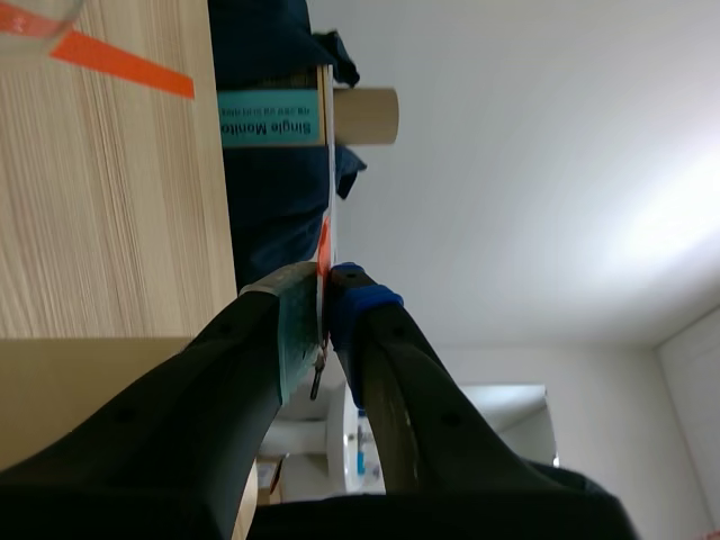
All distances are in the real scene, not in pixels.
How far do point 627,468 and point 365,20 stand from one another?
2646mm

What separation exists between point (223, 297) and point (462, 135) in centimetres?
101.0

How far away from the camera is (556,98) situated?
3.837ft

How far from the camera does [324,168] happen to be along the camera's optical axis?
1.841ft

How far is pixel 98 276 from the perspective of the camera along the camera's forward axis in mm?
280

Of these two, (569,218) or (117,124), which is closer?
(117,124)

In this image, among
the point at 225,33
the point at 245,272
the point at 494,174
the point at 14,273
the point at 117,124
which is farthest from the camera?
the point at 494,174

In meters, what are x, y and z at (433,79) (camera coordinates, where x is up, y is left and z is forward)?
(0.487, -0.172, 1.133)

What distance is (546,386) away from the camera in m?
2.65

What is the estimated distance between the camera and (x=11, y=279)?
0.708ft

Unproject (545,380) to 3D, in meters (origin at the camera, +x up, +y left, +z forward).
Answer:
(-0.690, -1.085, 2.668)

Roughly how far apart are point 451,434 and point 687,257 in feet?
7.07

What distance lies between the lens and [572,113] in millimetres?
1206

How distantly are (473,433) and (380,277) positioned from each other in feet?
6.43

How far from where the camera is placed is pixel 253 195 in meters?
0.55

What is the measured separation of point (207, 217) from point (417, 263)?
4.985 ft

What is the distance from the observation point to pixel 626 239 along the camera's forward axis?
1.70 metres

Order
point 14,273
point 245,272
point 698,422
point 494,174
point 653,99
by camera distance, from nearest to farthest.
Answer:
point 14,273 < point 245,272 < point 653,99 < point 494,174 < point 698,422

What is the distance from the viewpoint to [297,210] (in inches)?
22.63

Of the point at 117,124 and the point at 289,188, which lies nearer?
the point at 117,124

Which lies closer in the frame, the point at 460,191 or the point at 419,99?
the point at 419,99

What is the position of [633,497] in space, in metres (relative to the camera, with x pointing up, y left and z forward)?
(-1.254, -1.454, 2.363)

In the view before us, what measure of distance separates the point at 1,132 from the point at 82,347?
0.397 feet
